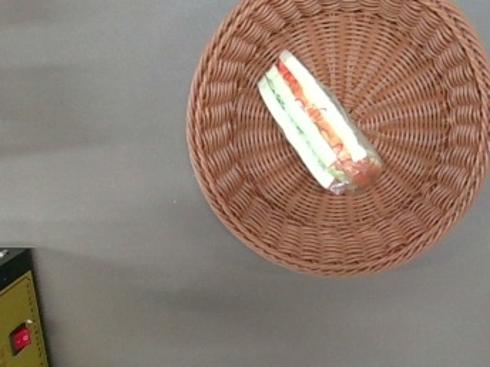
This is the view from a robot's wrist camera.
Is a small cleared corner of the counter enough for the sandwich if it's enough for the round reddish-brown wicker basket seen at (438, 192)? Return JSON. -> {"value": "yes"}
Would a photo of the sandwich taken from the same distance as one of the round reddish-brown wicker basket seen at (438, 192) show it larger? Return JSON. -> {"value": "no"}
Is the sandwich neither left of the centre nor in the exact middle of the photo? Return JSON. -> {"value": "yes"}
